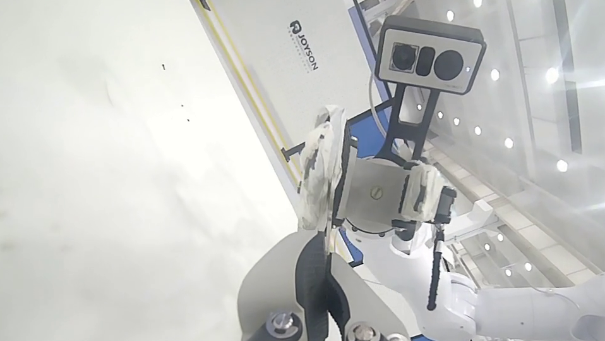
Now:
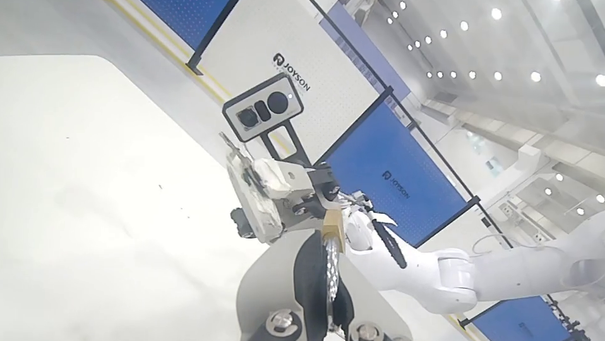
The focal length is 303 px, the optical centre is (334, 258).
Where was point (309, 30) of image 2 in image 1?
[334, 13]
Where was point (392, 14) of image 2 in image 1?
hidden
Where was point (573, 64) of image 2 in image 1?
[543, 143]
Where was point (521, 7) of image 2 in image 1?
[517, 77]
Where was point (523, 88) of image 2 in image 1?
[494, 149]
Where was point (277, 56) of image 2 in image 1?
[295, 23]
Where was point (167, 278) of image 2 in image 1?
[155, 188]
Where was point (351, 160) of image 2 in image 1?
hidden
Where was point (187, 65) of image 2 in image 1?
out of view
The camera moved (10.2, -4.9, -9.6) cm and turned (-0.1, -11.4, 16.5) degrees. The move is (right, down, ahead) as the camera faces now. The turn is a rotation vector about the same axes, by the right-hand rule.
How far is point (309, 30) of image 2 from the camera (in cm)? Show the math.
Match in image 1: (334, 13)
Lens distortion: too large to triangulate
Depth: about 250.5 cm
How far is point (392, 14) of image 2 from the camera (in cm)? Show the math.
Match in image 1: hidden, so can't triangulate
Depth: about 638.0 cm
